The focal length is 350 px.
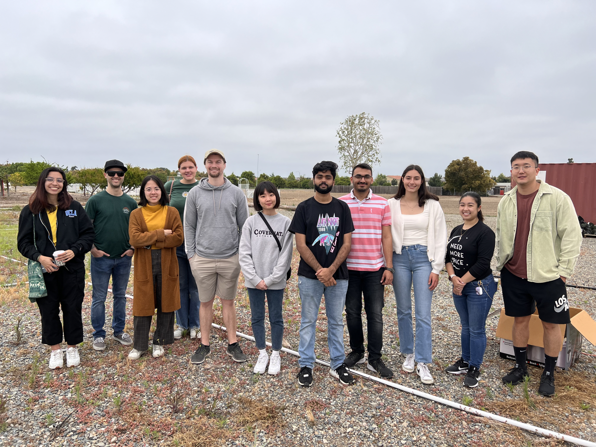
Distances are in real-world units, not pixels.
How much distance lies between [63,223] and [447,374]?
4.43 metres

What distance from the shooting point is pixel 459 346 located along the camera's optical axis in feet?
14.8

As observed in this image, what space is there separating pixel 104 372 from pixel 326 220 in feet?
9.36

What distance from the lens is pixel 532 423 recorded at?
291cm

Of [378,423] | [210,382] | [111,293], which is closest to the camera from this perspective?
[378,423]

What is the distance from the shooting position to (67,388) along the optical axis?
3387 millimetres

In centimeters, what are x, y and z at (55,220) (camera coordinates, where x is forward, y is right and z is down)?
(371, -260, -4)

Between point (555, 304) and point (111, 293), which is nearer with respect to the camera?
point (555, 304)

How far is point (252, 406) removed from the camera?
10.2ft

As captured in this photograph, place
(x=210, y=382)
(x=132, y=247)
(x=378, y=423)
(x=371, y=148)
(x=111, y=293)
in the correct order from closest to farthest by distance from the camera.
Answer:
(x=378, y=423) → (x=210, y=382) → (x=132, y=247) → (x=111, y=293) → (x=371, y=148)

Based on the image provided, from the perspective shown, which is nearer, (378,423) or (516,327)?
(378,423)

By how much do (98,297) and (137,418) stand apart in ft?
5.84

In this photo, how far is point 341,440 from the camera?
8.95ft

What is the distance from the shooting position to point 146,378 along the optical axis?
3.56m

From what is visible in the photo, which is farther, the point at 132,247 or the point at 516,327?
the point at 132,247

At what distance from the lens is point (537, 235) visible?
3318 mm

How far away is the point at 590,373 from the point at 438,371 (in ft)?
5.32

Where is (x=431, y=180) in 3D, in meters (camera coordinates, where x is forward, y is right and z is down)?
(65.38, 25.22, -8.14)

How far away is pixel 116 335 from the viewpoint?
14.5 feet

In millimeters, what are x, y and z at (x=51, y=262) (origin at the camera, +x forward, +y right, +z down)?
(3551, -2532, 399)

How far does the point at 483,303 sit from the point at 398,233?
3.58 ft

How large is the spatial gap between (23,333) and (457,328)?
616 cm

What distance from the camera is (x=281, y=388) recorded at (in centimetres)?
343
